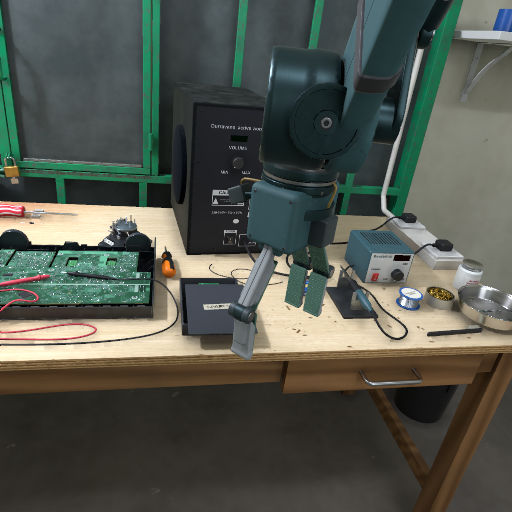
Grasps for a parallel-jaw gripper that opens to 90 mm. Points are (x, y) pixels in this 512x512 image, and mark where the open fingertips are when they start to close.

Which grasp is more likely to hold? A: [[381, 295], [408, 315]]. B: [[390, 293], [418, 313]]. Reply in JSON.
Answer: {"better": "B", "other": "misses"}

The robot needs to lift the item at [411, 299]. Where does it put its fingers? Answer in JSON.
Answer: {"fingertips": [[392, 296], [425, 307]]}

